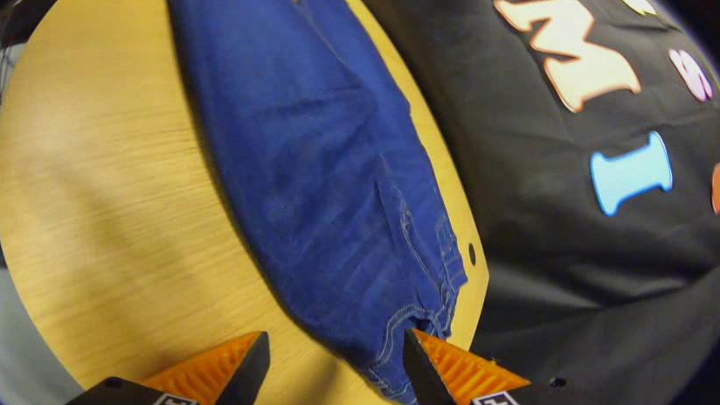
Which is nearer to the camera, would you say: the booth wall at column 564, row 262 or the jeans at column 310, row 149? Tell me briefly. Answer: It looks like the jeans is nearer.
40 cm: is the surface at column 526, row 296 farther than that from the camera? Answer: yes
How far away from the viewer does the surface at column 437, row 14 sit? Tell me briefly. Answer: Its depth is about 56.6 cm.
